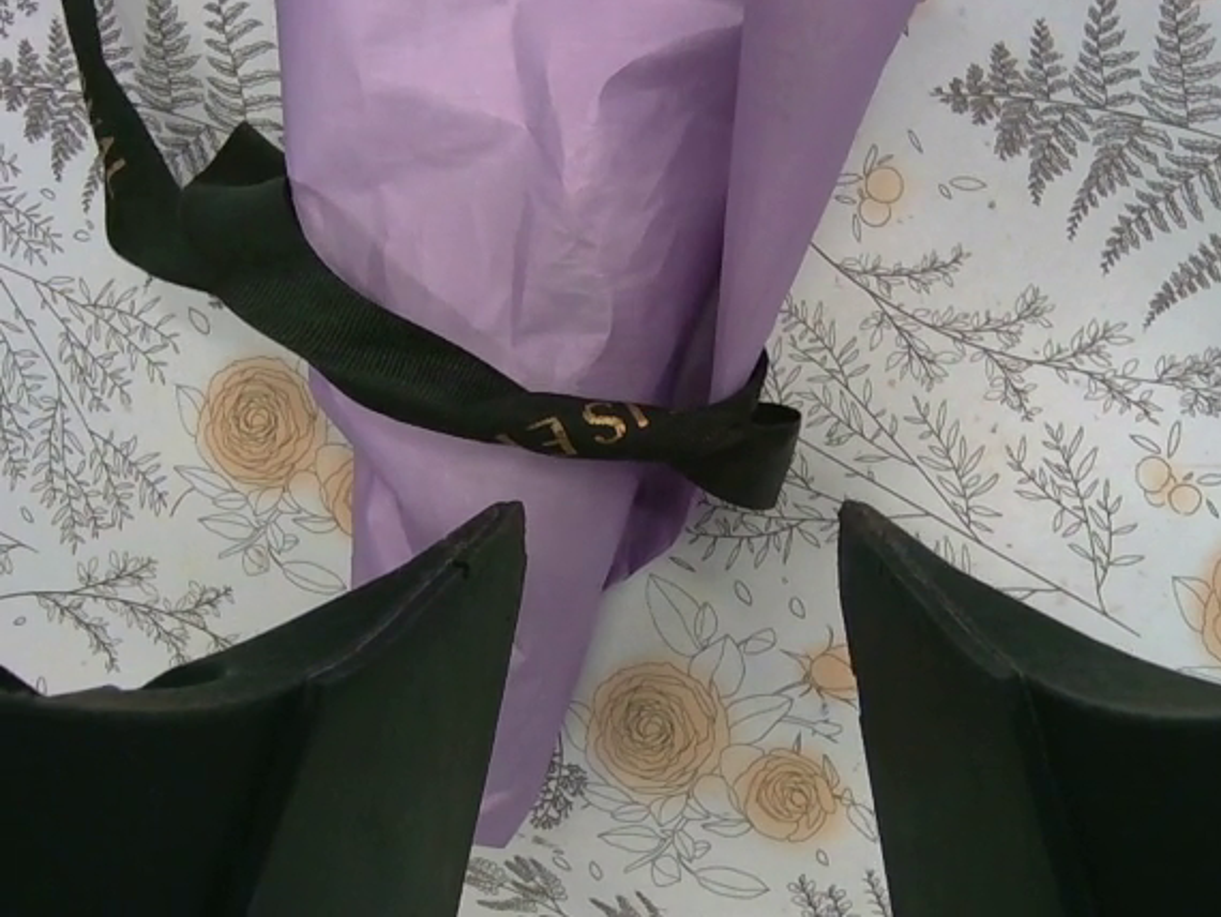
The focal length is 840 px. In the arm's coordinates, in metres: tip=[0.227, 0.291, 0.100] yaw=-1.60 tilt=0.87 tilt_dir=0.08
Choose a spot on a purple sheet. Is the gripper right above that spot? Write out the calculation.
Purple sheet: at (530, 71)
Going straight down, the gripper lands at: (720, 478)
Gap right in the picture ~ -0.031 m
Gap up in the picture ~ 0.085 m
Picture right, in the arm's axes = (cos(yaw), sin(yaw)) = (cos(-1.60), sin(-1.60)) = (-0.029, -1.000)
Picture up, in the arm's axes = (-sin(yaw), cos(yaw)) = (1.000, -0.029)
Move = gap right * picture right + gap up * picture up = -0.031 * (-0.029, -1.000) + 0.085 * (1.000, -0.029) = (0.086, 0.029) m
Goal = tip + move = (0.227, 0.291) + (0.086, 0.029) = (0.313, 0.320) m
Distance to move = sqrt(0.086**2 + 0.029**2) = 0.091 m
Lined up (within 0.02 m)? 0.091 >= 0.02, so no
